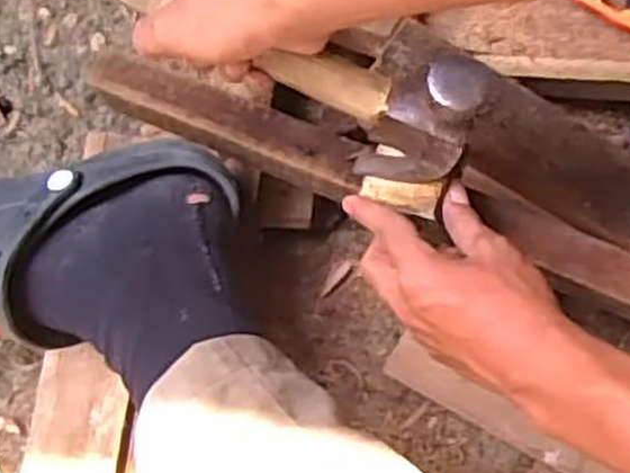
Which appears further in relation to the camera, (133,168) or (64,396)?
(64,396)

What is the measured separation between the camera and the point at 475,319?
0.445 metres

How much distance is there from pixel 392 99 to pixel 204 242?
144 mm

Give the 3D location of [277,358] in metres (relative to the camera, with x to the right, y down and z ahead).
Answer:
(-0.020, 0.065, 0.467)

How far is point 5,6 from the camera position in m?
0.736

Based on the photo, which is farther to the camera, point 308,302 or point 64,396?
point 308,302

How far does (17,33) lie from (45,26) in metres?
0.024

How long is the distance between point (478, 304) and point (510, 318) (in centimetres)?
1.8

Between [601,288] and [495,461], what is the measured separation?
0.540 feet

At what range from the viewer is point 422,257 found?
0.462 metres

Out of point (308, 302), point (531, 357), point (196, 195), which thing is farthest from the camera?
point (308, 302)

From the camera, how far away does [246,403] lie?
16.85 inches

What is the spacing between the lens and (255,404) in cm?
42.7

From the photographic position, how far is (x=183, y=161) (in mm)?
543

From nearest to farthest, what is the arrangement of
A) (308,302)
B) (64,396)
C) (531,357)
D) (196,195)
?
(531,357)
(196,195)
(64,396)
(308,302)

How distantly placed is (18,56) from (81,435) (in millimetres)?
330

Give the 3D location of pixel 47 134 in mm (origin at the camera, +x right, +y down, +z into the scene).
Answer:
(-216, -83, 711)

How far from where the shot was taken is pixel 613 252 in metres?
0.535

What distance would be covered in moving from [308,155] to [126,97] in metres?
0.127

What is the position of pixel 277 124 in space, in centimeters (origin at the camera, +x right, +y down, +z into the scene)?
(-2.4, -7.3, 56.3)

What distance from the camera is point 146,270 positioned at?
50.3cm

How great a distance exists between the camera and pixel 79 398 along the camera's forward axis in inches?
23.22
